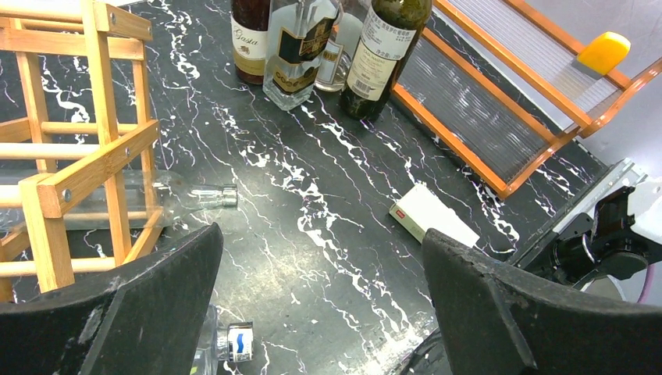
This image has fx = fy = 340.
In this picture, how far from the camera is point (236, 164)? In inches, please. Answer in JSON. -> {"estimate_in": 18.7}
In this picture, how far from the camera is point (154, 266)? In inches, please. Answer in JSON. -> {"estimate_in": 3.7}
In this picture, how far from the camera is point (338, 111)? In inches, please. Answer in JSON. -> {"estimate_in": 21.9}
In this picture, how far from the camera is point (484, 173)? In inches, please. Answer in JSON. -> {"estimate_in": 20.6}
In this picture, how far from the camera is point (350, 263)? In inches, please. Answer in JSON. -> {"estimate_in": 17.4}
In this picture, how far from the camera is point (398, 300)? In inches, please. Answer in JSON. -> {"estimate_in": 17.0}
